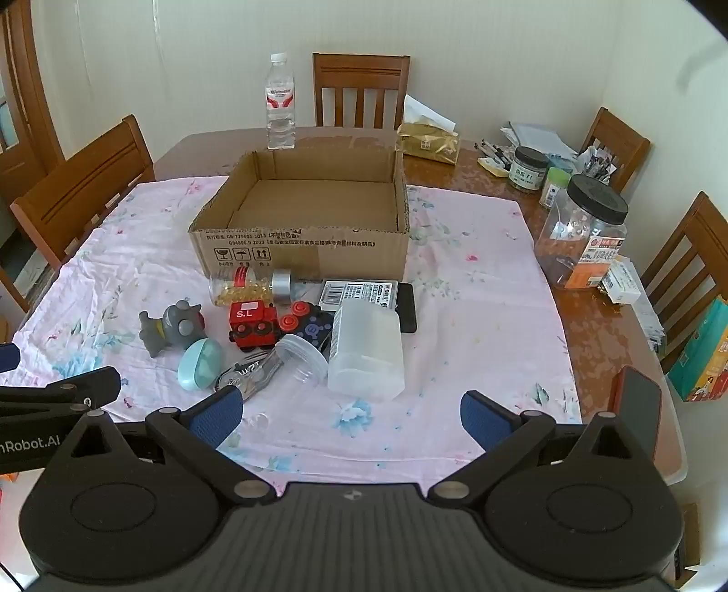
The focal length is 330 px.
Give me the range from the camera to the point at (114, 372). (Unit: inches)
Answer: 5.7 in
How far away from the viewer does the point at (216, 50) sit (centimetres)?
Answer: 106.7 cm
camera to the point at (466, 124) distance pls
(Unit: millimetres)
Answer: 1290 mm
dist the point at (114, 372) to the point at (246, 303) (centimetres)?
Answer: 20.9 cm
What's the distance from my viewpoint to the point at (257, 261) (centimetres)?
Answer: 38.3 cm
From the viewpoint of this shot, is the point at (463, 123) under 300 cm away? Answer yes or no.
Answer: yes
